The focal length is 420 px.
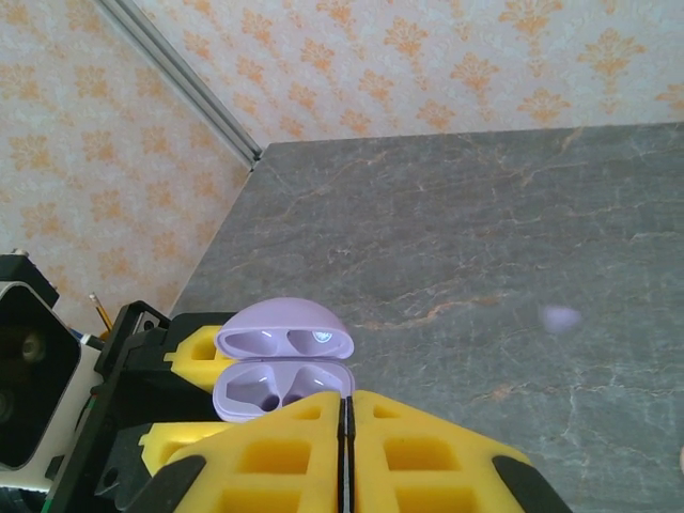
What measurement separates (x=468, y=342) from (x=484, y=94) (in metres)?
0.315

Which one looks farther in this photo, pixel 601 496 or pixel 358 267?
pixel 358 267

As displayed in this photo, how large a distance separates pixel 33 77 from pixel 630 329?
0.792 meters

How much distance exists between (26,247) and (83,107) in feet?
0.743

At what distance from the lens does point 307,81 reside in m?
0.647

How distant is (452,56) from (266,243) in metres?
0.384

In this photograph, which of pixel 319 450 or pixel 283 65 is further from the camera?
pixel 283 65

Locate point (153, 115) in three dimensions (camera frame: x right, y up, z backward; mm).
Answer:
(-336, 239, -723)

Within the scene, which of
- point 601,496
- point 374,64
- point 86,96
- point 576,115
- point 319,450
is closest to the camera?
point 319,450

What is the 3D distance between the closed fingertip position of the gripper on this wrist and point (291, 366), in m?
0.053

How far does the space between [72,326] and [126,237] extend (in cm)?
16.3

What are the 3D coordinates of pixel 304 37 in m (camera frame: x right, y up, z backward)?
(-0.058, 0.297, -0.574)

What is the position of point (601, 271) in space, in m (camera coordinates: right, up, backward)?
(0.254, -0.019, -0.413)

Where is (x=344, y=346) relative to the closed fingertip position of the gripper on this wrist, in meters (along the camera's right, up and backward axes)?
(-0.001, 0.004, -0.047)

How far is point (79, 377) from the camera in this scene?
0.515 ft

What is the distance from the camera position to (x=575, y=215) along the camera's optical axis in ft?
1.499

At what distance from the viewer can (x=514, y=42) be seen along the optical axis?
0.457 m

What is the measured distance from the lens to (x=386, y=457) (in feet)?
0.215

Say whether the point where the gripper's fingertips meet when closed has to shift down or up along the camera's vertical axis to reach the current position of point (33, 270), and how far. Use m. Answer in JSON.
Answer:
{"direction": "up", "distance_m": 0.029}

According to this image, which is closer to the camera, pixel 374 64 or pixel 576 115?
pixel 576 115

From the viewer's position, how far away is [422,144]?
2.063 feet

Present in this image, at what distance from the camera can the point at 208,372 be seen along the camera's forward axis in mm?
152

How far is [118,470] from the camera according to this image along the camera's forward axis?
13.3cm

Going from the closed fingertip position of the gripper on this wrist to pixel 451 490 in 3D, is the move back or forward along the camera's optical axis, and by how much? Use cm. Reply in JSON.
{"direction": "back", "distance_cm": 3.7}

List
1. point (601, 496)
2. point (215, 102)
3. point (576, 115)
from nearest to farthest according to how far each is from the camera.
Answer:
point (601, 496) < point (576, 115) < point (215, 102)

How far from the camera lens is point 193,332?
0.162 meters

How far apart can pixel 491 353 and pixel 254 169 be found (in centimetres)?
57.9
